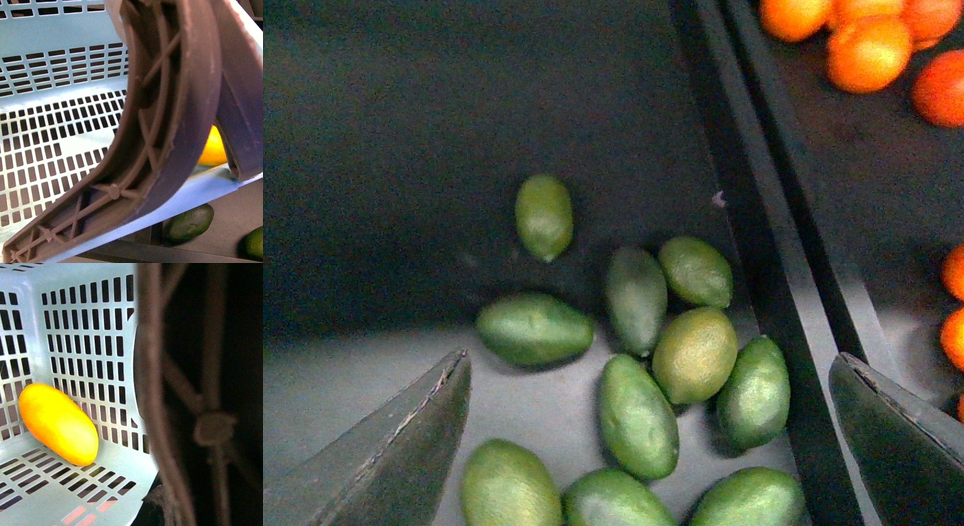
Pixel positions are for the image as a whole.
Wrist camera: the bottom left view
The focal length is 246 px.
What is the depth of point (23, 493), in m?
0.26
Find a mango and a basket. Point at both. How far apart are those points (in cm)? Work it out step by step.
Mango: at (58, 424), depth ≈ 27.3 cm
Basket: at (85, 336), depth ≈ 28.0 cm
Gap across the image ≈ 10.4 cm
Depth gap = 28.0 − 27.3 = 0.7 cm
Total distance = √(gap across the image² + depth gap²) = √(10.4² + 0.7²) = 10.4 cm
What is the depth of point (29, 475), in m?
0.28
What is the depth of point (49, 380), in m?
0.32
